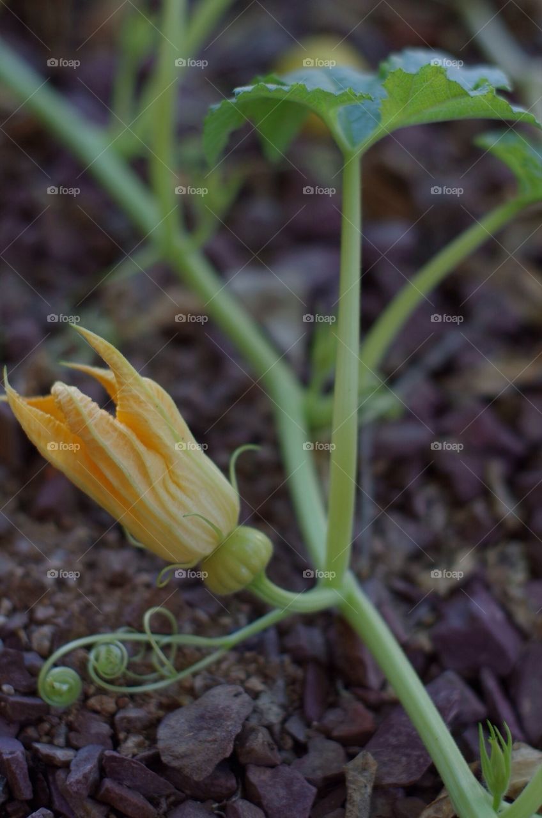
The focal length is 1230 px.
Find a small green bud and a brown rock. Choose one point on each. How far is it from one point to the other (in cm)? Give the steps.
Small green bud: pixel (496, 762), depth ≈ 26.3 cm
Brown rock: pixel (204, 730), depth ≈ 28.0 cm
Gap in the image plane ≈ 6.3 cm
Depth gap = 28.0 - 26.3 = 1.7 cm
Straight-line distance = √(gap in the image plane² + depth gap²) = √(6.3² + 1.7²) = 6.5 cm
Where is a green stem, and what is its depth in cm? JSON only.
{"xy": [346, 382], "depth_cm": 28.7}
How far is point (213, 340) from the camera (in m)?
0.41
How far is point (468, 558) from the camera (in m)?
0.35
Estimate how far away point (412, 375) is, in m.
0.40
